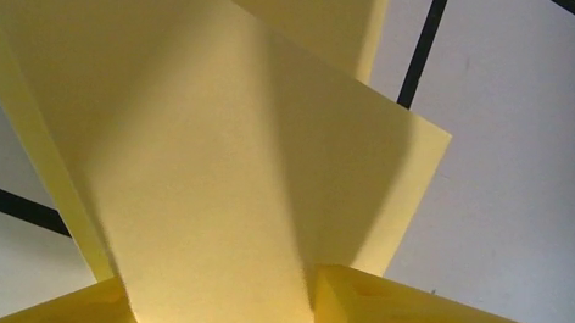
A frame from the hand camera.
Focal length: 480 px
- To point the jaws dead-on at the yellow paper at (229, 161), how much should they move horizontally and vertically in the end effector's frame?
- Move 1 mm left and 25 mm up.
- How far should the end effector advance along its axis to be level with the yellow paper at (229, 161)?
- Around 9 mm forward.
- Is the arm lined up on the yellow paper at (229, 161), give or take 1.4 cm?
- no
